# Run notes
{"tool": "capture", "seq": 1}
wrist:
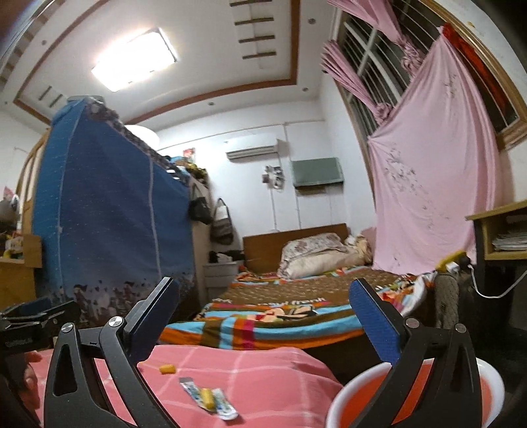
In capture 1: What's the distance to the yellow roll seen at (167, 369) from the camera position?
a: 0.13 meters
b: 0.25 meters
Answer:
b
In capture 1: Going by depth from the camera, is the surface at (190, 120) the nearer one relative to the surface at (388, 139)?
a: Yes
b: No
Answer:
b
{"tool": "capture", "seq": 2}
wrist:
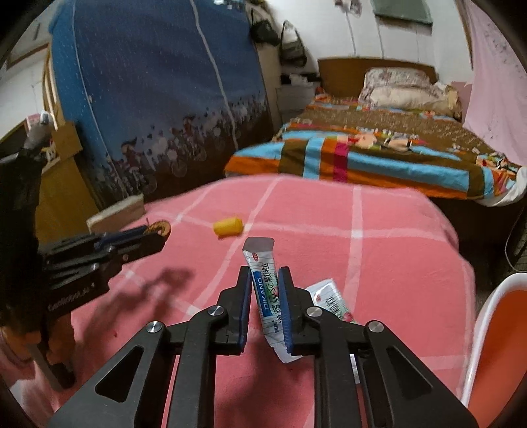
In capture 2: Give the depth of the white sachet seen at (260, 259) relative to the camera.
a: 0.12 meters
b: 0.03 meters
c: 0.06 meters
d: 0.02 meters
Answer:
a
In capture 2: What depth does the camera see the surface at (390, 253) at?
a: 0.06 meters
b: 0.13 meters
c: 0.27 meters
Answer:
b
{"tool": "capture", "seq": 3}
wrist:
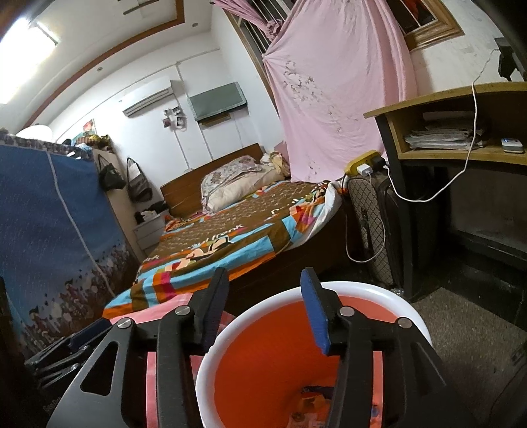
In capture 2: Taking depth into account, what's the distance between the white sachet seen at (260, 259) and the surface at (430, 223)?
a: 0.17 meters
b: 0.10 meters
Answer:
a
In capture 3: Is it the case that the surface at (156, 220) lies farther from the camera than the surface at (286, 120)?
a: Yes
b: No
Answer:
a
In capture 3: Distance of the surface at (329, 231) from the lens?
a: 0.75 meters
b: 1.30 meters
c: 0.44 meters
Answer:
a
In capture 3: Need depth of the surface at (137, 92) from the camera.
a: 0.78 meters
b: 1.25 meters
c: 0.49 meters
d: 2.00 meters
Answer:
d
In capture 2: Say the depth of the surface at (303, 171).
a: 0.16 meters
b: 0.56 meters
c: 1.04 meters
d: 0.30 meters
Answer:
b
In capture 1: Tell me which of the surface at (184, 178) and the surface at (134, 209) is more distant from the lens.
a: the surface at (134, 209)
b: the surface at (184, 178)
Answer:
b
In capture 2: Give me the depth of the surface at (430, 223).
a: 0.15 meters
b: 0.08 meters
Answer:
a
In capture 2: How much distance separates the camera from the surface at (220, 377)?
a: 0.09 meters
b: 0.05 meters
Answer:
a
